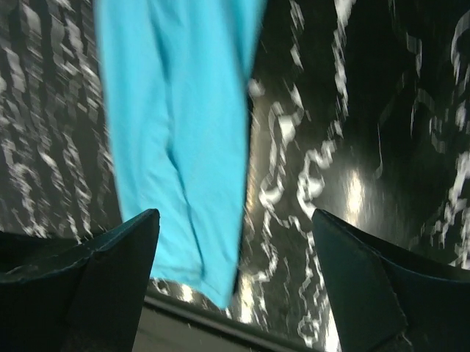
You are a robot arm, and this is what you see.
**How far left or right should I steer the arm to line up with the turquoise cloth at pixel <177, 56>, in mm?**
left: 57 millimeters

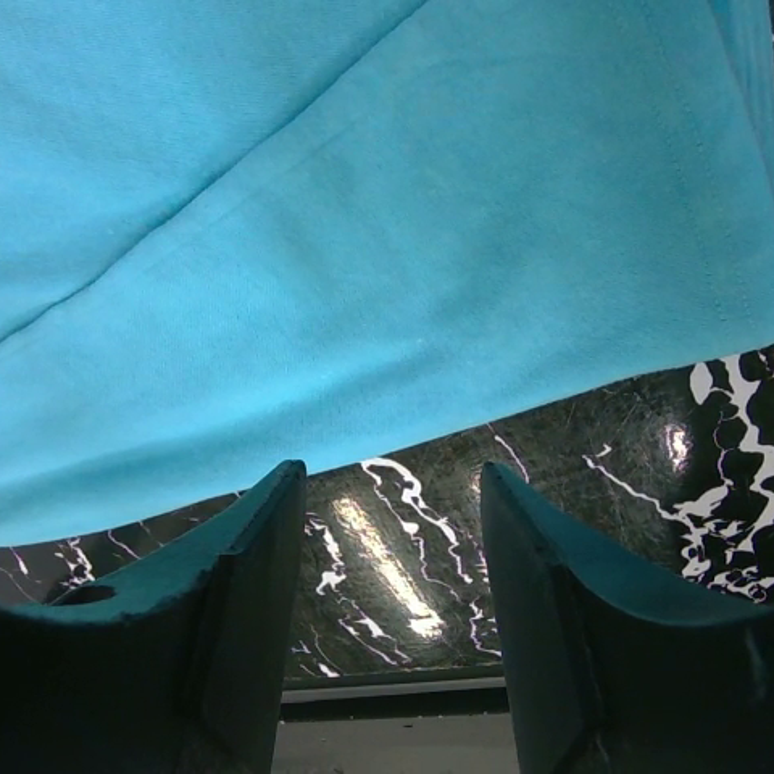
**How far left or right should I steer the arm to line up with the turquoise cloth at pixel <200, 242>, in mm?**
left: 59 millimeters

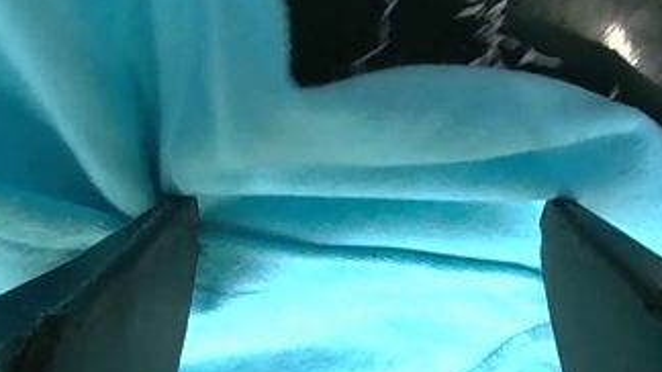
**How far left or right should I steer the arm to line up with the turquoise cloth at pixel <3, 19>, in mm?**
left: 51 millimeters

